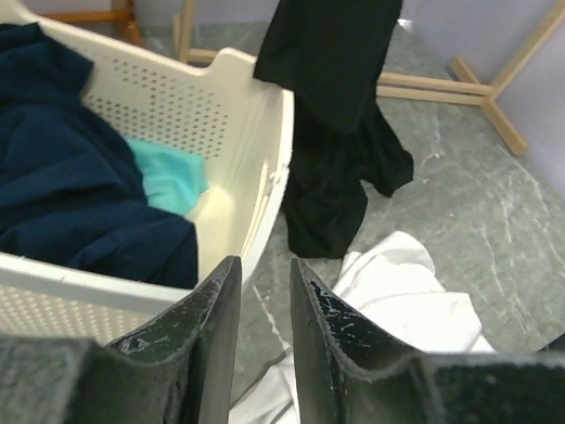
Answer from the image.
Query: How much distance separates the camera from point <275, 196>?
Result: 31.6 centimeters
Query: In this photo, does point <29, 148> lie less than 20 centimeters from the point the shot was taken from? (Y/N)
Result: N
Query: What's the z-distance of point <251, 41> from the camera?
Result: 76.0 centimeters
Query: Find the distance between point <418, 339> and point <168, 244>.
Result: 28.4 centimeters
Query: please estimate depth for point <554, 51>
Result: 74.1 centimeters
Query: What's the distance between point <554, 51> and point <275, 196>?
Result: 69.1 centimeters
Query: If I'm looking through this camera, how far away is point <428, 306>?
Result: 48.1 centimeters
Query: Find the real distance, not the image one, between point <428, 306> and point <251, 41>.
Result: 54.4 centimeters
